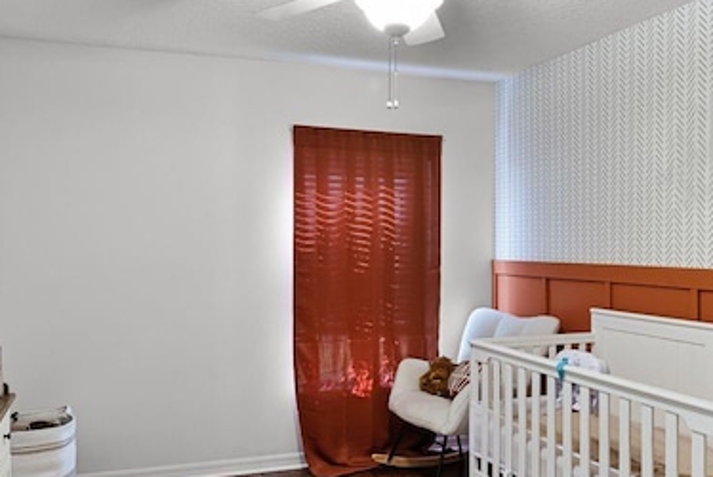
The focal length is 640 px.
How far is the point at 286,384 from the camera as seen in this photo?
3.71 meters

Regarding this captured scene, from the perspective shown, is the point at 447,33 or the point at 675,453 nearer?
the point at 675,453

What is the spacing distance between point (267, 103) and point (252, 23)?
2.24 feet

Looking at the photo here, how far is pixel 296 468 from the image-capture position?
12.1 ft

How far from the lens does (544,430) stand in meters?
2.70

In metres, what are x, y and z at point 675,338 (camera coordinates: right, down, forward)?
(1.36, 0.43, 2.86)

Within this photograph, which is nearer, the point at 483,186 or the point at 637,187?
the point at 637,187

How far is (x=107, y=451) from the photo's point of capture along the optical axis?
3314 millimetres

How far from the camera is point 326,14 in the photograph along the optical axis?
2955 mm

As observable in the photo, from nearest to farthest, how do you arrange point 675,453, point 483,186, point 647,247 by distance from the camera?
1. point 675,453
2. point 647,247
3. point 483,186

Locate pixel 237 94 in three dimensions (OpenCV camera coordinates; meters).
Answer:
(-0.68, -0.81, 3.61)

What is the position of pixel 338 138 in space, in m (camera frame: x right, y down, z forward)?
(-0.11, -0.58, 3.80)

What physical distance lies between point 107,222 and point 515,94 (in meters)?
2.55

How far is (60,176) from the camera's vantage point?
10.7 feet

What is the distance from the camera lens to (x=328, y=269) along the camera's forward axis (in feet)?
12.3

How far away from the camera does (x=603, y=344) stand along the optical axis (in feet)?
10.7

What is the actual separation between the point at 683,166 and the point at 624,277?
0.59 meters

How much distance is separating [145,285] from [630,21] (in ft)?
8.95

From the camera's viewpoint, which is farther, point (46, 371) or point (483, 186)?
point (483, 186)

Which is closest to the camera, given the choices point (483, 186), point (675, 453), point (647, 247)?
point (675, 453)

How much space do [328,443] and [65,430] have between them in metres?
1.49

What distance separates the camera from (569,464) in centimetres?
242

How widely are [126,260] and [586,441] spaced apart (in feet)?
7.80
